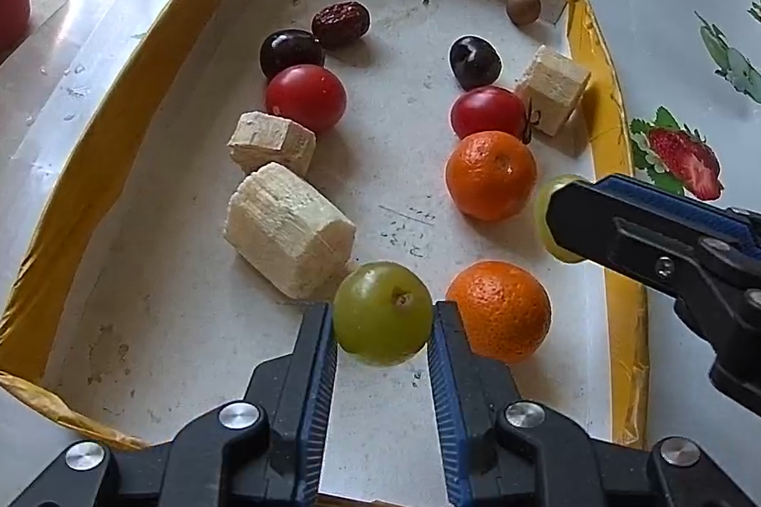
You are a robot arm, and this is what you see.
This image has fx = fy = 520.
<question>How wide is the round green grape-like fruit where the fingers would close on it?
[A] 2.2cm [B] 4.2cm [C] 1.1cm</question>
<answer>A</answer>
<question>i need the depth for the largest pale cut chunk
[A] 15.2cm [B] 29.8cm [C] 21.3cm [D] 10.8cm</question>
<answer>A</answer>
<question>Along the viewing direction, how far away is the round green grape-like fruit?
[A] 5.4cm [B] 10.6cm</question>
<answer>B</answer>
